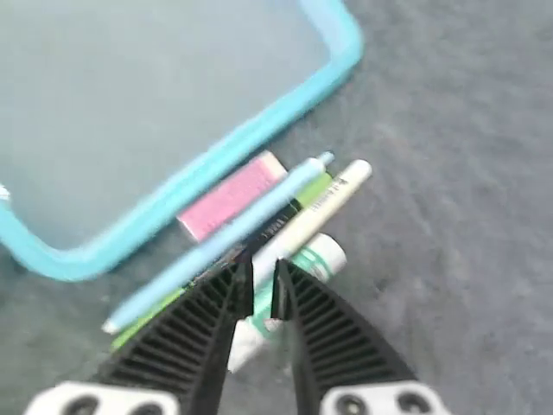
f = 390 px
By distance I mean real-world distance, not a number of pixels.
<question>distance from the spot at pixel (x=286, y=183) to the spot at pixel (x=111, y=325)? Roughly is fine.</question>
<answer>Straight line: 11 centimeters.</answer>
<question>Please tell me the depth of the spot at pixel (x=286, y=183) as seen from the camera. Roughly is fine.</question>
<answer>The camera is 21 centimeters from the spot at pixel (x=286, y=183).</answer>
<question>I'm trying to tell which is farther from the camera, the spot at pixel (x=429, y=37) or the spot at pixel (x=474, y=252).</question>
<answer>The spot at pixel (x=429, y=37), by depth.</answer>
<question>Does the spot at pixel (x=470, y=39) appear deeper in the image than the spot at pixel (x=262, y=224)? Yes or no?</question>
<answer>yes</answer>
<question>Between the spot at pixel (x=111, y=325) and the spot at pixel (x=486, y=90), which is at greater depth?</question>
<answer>The spot at pixel (x=486, y=90).</answer>
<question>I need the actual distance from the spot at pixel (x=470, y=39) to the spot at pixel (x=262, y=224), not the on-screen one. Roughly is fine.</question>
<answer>That's roughly 22 centimeters.</answer>
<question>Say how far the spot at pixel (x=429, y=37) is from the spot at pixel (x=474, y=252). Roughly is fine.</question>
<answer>roughly 16 centimeters</answer>
